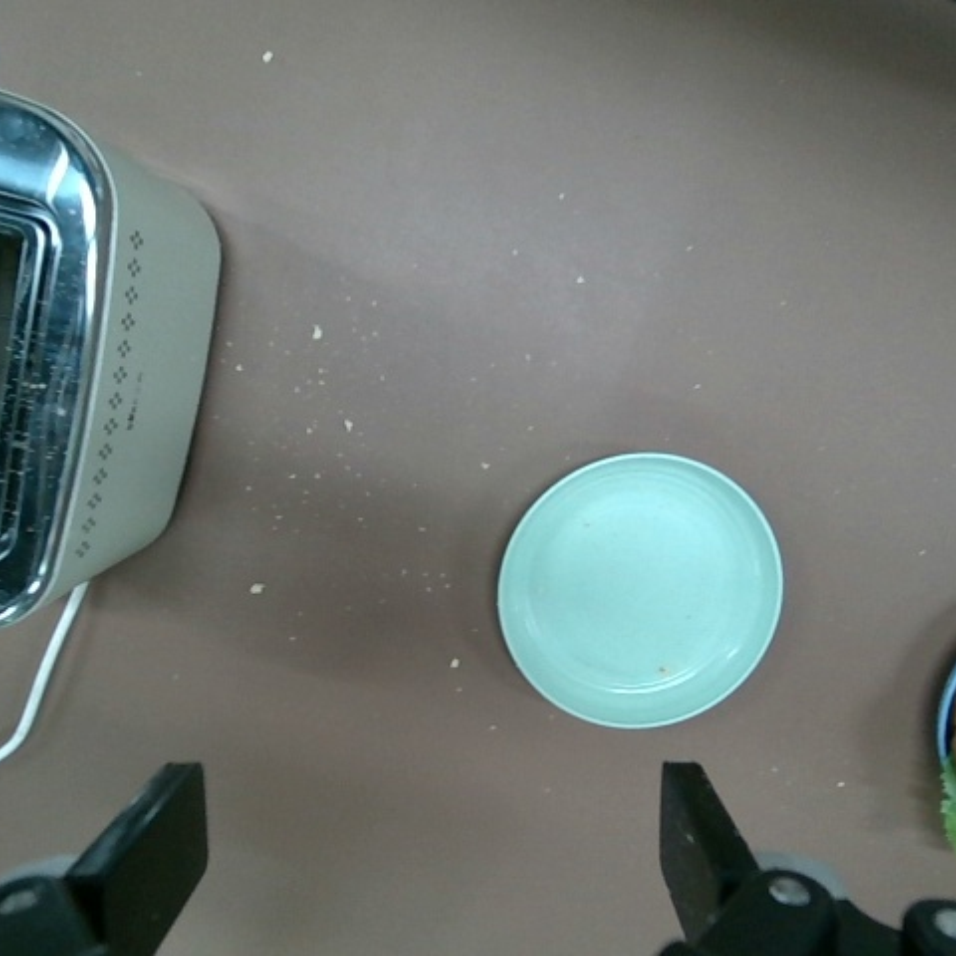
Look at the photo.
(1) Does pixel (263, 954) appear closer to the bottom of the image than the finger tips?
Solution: yes
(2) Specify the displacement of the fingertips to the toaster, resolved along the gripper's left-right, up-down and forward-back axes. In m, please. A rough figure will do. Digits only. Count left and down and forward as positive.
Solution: [0.19, -0.14, 0.18]
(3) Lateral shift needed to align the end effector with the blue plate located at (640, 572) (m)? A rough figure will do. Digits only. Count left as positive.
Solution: -0.12
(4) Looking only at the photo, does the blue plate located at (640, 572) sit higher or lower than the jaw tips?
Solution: higher
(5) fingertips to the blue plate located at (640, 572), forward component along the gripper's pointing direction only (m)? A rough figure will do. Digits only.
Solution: 0.38
